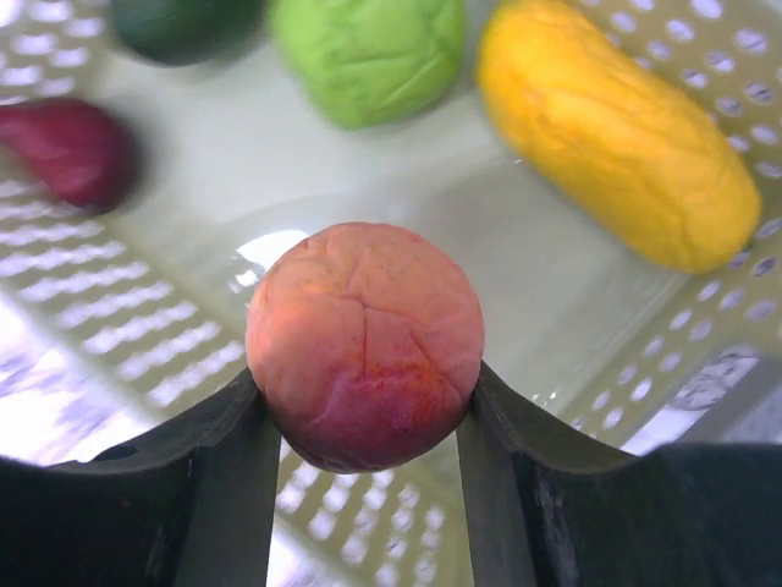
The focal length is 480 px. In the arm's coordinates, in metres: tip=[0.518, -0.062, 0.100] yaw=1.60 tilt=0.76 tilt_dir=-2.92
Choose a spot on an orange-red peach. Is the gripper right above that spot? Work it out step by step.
Orange-red peach: at (364, 339)
Where the gripper would land: (374, 359)
Gap right in the image ≈ 0.009 m, ignoring height (the point only appears left of the landing spot because of the viewpoint)
Gap up in the image ≈ 0.017 m
Image right, in the arm's axes = (cos(yaw), sin(yaw)) = (cos(1.60), sin(1.60)) = (-0.029, 1.000)
Image up, in the arm's axes = (-sin(yaw), cos(yaw)) = (-1.000, -0.029)
Move = gap right × image right + gap up × image up = 0.009 × (-0.029, 1.000) + 0.017 × (-1.000, -0.029) = (-0.017, 0.009) m
Target = tip + move = (0.518, -0.062) + (-0.017, 0.009) = (0.501, -0.053) m
Distance to move = √((-0.017)² + 0.009²) = 0.019 m
Lined up (within 0.02 m)? 0.019 < 0.02, so yes
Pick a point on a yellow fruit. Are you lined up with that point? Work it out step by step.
Yellow fruit: at (620, 140)
Where the gripper would land: (374, 359)
Gap right in the image ≈ 0.076 m
Gap up in the image ≈ 0.068 m
Image right, in the arm's axes = (cos(yaw), sin(yaw)) = (cos(1.60), sin(1.60)) = (-0.029, 1.000)
Image up, in the arm's axes = (-sin(yaw), cos(yaw)) = (-1.000, -0.029)
Move = gap right × image right + gap up × image up = 0.076 × (-0.029, 1.000) + 0.068 × (-1.000, -0.029) = (-0.070, 0.074) m
Target = tip + move = (0.518, -0.062) + (-0.070, 0.074) = (0.448, 0.012) m
Distance to move = √((-0.070)² + 0.074²) = 0.102 m
Lined up (within 0.02 m)? 0.102 ≥ 0.02, so no
